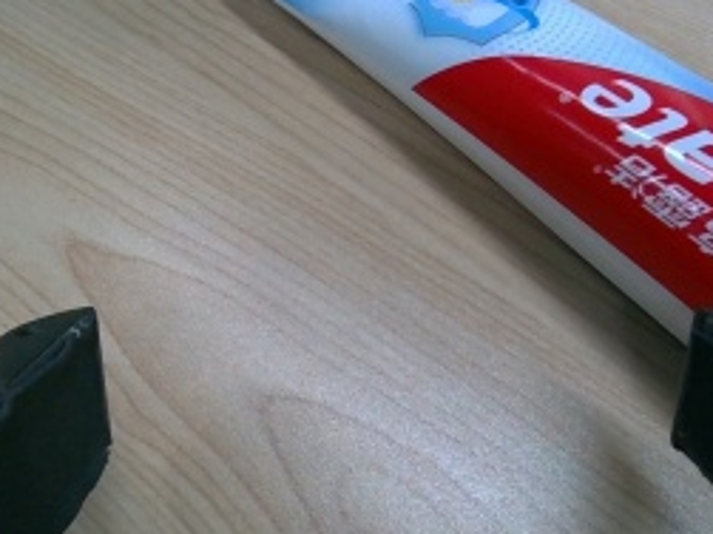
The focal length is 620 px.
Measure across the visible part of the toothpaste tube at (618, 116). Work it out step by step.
Real span ≈ 3.8 cm
Opposite edges: (552, 228), (657, 52)
Span in the image = √((657 - 552)² + (228 - 52)²) = 205 px
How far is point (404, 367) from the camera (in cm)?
11.9
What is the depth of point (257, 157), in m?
0.146
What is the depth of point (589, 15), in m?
0.127
